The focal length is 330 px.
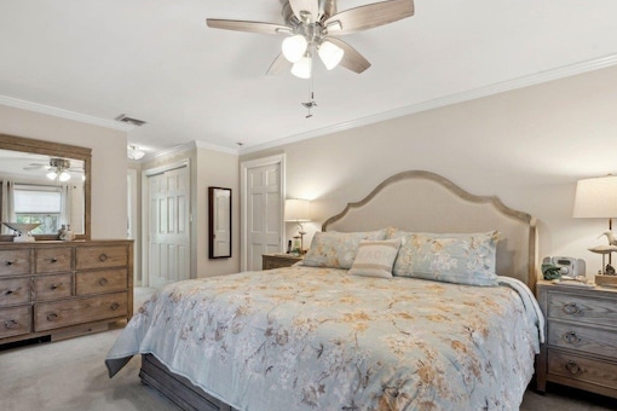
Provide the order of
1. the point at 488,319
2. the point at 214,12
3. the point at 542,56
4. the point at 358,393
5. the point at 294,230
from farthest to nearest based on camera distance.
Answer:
the point at 294,230 > the point at 542,56 > the point at 214,12 > the point at 488,319 > the point at 358,393

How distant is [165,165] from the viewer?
552 cm

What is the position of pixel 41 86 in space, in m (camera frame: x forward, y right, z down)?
(2.96, -2.41, -1.07)

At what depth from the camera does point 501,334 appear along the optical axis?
5.13ft

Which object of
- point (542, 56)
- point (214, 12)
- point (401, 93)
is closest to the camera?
point (214, 12)

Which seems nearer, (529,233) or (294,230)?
(529,233)

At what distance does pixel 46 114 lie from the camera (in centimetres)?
352

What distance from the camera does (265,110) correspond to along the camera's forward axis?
3.67 metres

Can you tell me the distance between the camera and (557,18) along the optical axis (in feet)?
6.95

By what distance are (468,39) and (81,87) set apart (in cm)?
321

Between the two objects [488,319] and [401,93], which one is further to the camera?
[401,93]

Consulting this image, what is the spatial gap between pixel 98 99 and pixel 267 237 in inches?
106

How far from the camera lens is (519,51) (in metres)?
2.48

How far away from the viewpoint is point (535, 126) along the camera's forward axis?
286 cm

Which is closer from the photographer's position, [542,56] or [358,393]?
[358,393]

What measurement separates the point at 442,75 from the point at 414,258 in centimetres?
153

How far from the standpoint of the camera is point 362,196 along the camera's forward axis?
391 cm

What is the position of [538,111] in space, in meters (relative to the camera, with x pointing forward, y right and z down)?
(2.86, 1.91, -0.77)

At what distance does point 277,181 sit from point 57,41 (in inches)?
118

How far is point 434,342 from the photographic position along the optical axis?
3.91 ft

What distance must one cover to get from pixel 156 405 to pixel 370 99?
3.11 m

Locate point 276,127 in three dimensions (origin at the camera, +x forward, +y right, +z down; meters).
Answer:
(4.28, -0.42, -0.99)

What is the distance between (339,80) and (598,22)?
5.60ft
